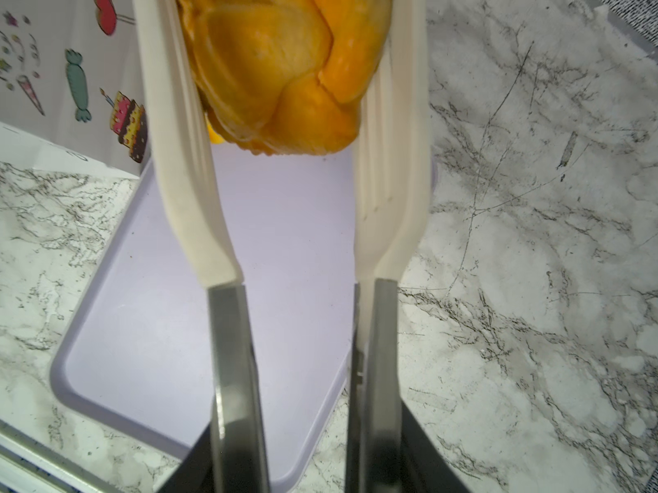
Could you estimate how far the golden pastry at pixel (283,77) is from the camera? 7.7 centimeters
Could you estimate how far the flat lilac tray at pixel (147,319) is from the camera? 27.3 centimeters
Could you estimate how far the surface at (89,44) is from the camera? 17.9 centimeters
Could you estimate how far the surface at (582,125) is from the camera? 33.0 centimeters
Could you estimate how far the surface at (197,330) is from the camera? 27.9 centimeters
